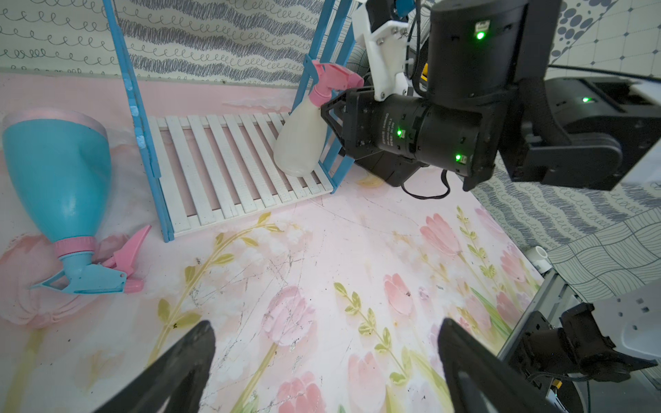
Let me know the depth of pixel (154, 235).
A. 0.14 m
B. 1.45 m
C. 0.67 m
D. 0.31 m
D
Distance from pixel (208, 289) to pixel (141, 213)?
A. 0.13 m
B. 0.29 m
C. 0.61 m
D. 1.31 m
A
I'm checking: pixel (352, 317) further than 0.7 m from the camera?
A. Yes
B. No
B
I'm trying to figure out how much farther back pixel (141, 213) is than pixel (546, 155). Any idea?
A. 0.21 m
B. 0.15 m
B
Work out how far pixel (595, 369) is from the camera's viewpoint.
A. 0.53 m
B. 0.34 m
B
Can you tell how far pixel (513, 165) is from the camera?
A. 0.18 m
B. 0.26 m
A
